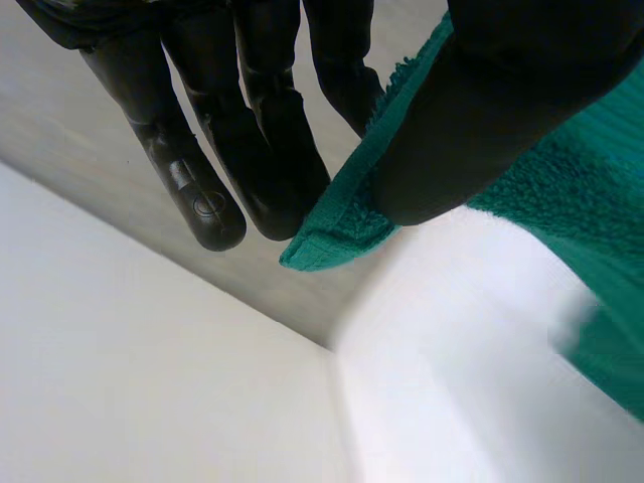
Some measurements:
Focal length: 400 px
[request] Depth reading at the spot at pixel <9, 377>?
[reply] 0.338 metres
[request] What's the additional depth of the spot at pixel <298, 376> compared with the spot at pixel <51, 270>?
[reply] 0.112 metres
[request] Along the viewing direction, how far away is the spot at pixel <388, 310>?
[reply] 0.597 metres
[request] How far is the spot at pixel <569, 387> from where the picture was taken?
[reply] 0.291 metres
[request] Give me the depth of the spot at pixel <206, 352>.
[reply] 0.520 metres
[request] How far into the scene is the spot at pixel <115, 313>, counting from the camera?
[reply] 0.486 metres
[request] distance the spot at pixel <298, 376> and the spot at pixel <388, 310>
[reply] 0.171 metres
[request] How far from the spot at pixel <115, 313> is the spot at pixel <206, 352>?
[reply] 0.123 metres
